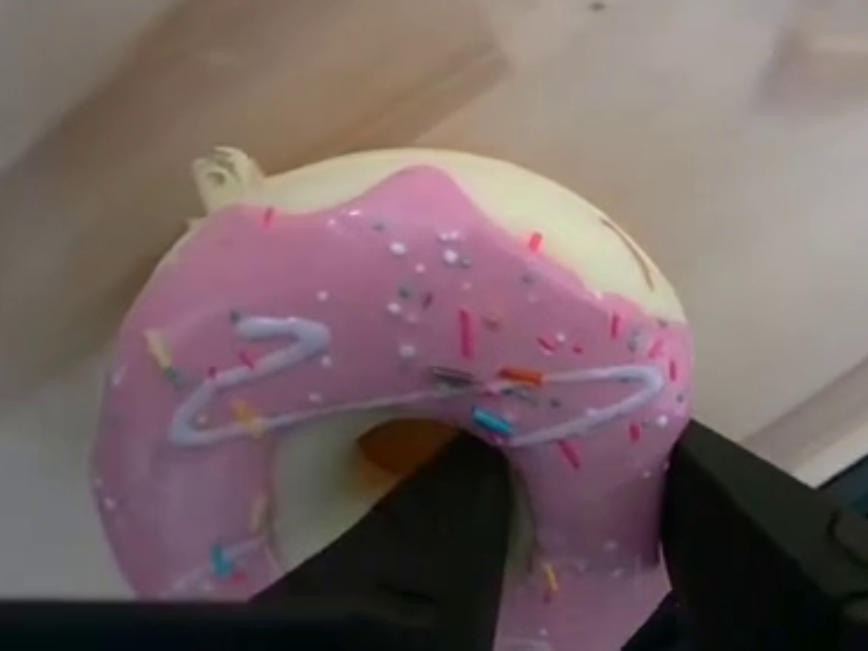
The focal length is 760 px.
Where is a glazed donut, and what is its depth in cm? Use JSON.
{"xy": [397, 281], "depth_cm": 7.8}
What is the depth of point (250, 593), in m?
0.09
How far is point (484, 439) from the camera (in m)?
0.09
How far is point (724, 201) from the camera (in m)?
0.12
